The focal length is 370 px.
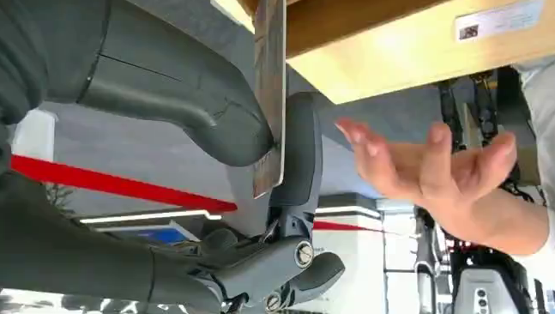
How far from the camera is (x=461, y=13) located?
17.23 inches

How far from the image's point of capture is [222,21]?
5.381ft

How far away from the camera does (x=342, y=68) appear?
1.797ft

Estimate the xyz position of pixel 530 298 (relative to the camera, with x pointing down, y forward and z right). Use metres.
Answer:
(0.621, 1.622, 1.110)

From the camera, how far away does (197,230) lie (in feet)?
3.736

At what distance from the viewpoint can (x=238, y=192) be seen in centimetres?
123.0

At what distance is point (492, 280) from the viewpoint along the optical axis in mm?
1627

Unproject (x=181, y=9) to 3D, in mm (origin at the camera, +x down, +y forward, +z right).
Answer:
(-619, 1567, -405)

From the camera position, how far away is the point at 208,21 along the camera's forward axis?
5.410 feet

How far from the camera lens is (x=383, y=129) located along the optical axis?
2.921 metres

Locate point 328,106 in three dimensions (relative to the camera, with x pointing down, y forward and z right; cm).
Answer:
(-33.6, 253.4, 33.7)

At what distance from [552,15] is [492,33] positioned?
0.060 m

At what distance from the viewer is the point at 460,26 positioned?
46.1 centimetres
